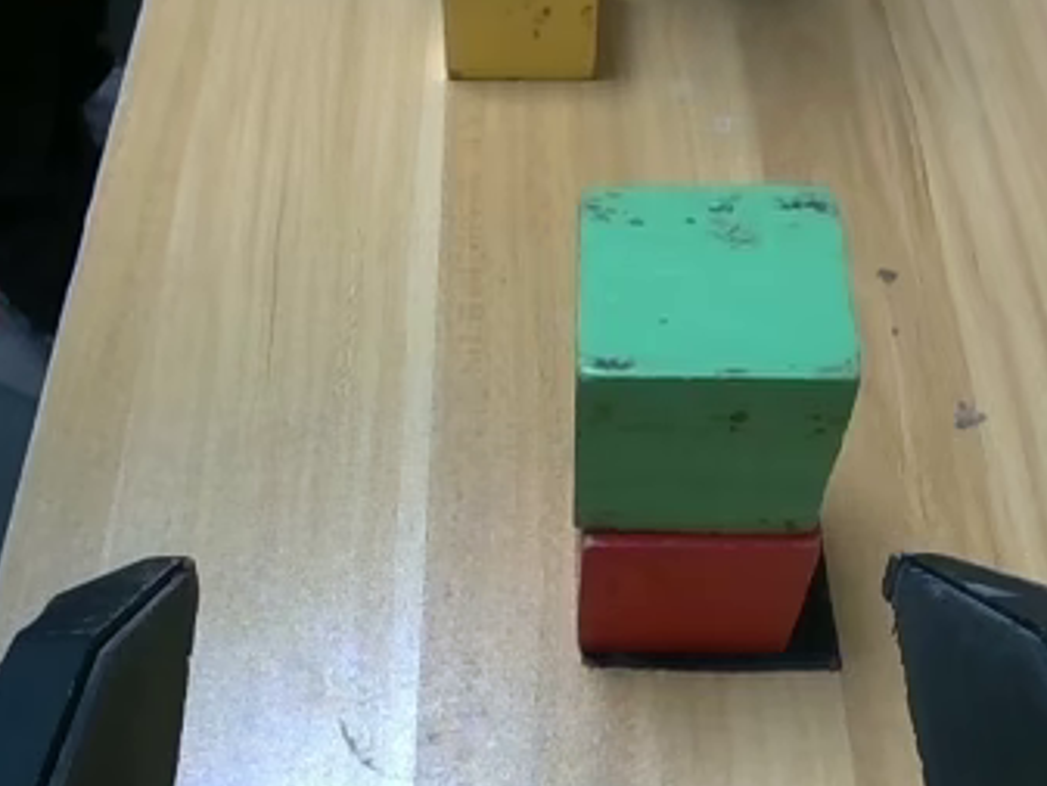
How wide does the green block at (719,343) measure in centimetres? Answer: 3.9
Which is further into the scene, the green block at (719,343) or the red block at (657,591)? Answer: red block
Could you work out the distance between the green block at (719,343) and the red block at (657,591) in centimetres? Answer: 5.6
